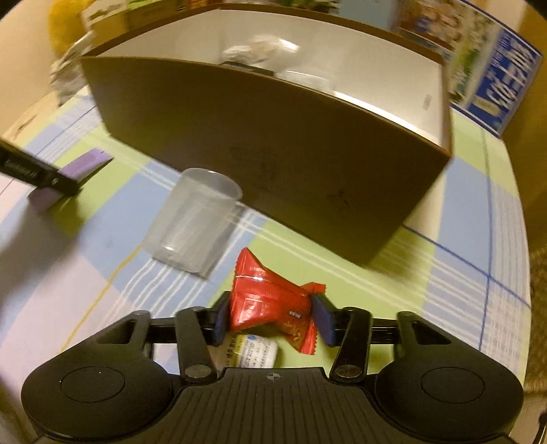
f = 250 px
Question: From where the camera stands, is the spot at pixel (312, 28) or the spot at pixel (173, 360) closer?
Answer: spot at pixel (173, 360)

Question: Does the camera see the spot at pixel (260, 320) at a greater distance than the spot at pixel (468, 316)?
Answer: No.

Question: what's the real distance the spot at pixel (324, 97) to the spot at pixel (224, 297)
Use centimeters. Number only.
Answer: 10.4

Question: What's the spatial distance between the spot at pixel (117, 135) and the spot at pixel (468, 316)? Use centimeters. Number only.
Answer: 40.0

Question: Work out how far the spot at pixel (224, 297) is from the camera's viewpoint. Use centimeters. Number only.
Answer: 11.9

